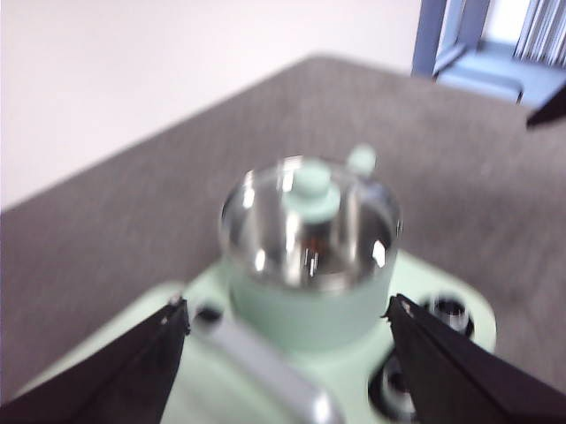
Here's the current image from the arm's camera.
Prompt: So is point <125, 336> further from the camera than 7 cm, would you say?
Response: Yep

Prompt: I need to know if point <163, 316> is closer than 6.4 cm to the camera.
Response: Nope

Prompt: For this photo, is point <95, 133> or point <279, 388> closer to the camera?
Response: Point <279, 388> is closest.

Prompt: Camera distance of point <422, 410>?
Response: Maybe 10.1 cm.

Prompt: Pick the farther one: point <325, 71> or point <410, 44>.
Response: Point <410, 44> is further away.

